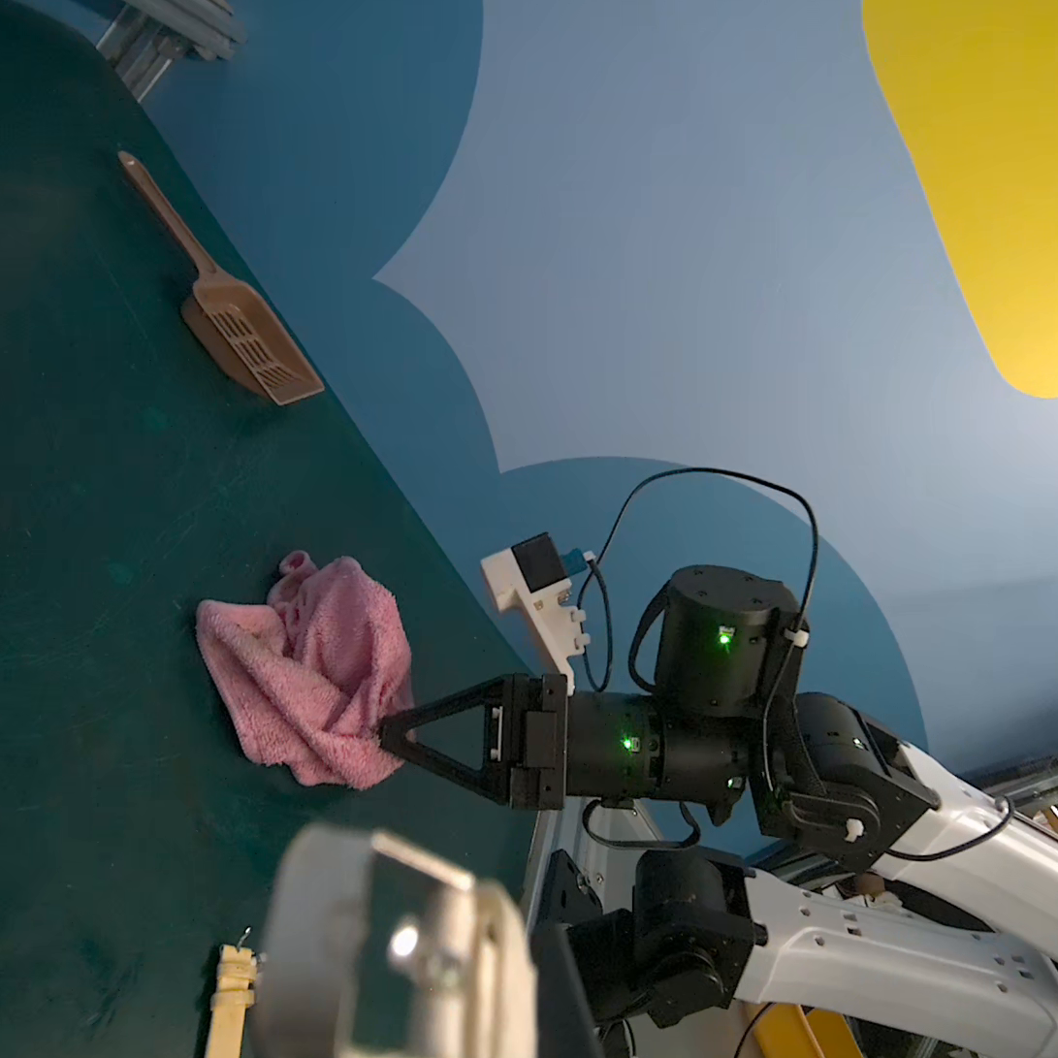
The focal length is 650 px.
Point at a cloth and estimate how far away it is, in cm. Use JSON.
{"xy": [310, 655], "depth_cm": 37.4}
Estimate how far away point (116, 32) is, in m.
0.536
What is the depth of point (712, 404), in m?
0.600
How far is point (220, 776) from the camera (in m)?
0.324
